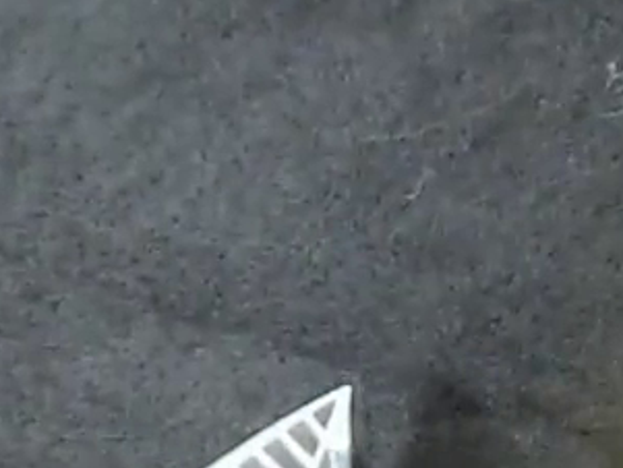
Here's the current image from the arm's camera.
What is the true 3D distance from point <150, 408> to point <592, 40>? approximately 3.2 in
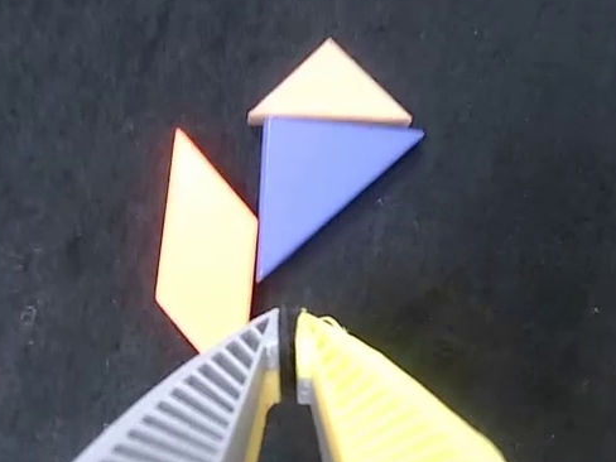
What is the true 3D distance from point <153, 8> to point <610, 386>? approximately 7.0 in
